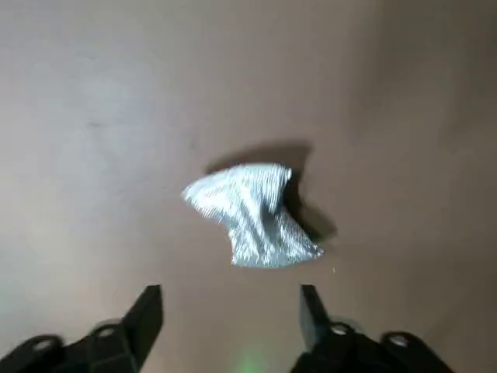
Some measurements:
To be in line with the silver sponge cloth at (252, 218), the fingertips should slide 1.1 centimeters to the right.
The camera's distance to the silver sponge cloth at (252, 218) comes out to 26.7 centimeters.
